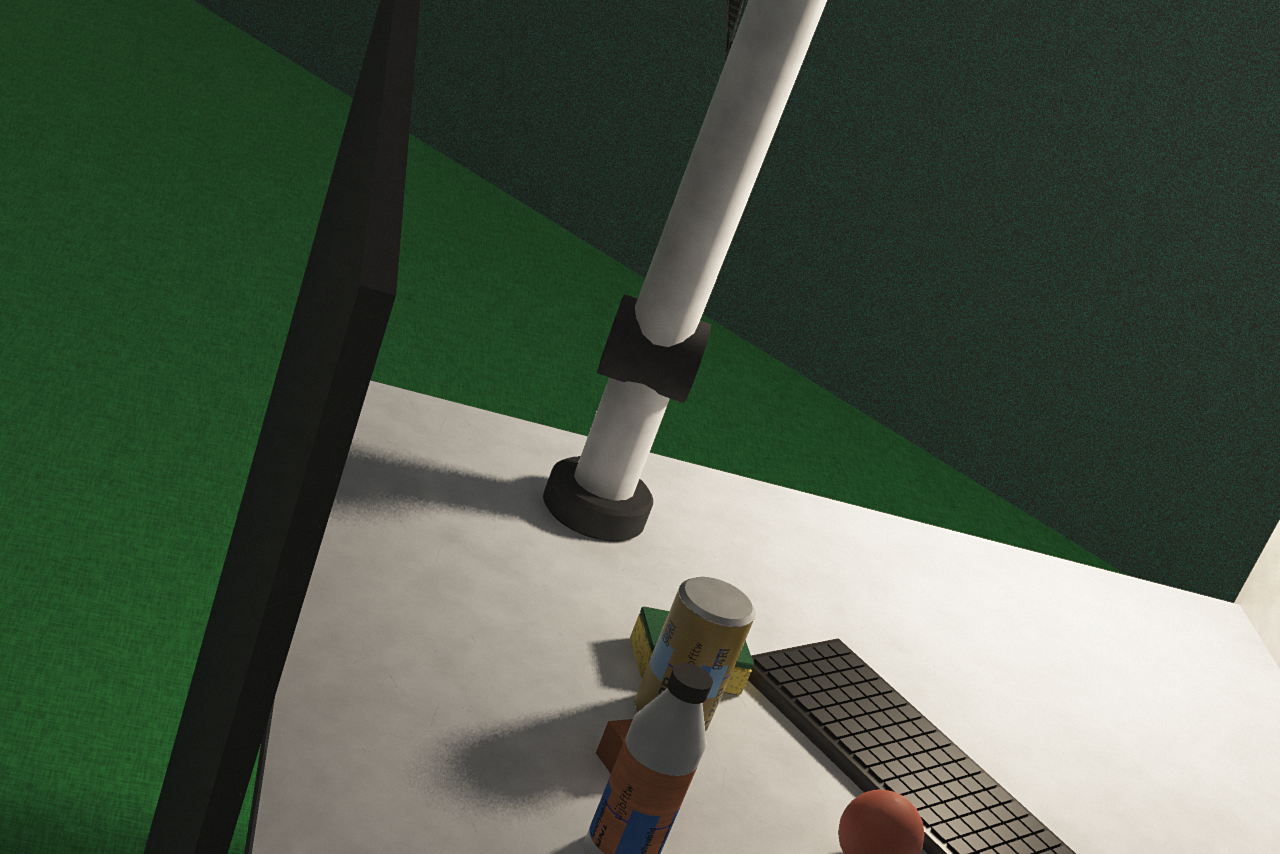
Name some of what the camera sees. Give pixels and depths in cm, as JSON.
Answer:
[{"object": "bottle", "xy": [653, 769], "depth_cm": 139.5}]

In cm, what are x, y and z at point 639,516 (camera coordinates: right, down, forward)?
(0.0, 8.5, 186.6)

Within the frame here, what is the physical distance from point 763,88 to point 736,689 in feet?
1.679

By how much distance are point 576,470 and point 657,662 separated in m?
0.322

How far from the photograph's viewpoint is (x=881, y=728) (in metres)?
1.709

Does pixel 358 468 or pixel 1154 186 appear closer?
pixel 358 468

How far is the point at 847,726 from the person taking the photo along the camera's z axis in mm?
1688

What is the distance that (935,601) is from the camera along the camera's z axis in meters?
1.977

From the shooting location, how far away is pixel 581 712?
160.7 centimetres

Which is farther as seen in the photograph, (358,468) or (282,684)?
(358,468)

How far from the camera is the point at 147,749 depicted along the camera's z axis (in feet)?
8.275

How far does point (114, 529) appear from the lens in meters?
2.927

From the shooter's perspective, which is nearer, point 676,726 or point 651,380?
point 676,726

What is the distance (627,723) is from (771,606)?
339 millimetres

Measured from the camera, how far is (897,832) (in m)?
1.506

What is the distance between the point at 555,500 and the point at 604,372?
0.140 meters

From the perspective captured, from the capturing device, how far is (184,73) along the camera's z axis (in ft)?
15.323

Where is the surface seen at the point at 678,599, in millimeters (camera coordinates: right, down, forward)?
(31, 139, 1584)
